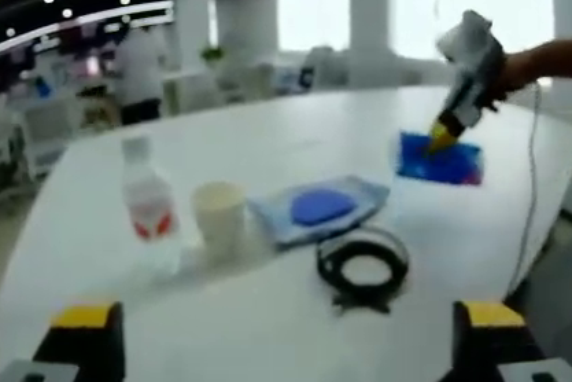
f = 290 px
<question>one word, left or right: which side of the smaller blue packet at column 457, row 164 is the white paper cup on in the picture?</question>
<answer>left</answer>
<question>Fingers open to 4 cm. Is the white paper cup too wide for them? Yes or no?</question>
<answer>yes</answer>
